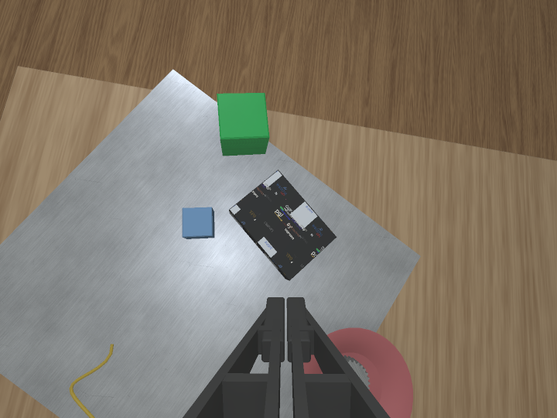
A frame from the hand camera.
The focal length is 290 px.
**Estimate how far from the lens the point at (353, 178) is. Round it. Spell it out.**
thirty-nine centimetres

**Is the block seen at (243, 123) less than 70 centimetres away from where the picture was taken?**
yes

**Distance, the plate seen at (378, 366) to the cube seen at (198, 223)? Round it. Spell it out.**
twenty-seven centimetres

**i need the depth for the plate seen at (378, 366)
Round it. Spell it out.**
thirty-five centimetres

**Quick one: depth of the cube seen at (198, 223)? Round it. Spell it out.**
thirty-two centimetres

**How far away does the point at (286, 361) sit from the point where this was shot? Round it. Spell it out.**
thirty-four centimetres

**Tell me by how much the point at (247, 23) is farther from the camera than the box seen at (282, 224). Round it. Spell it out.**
ninety-seven centimetres

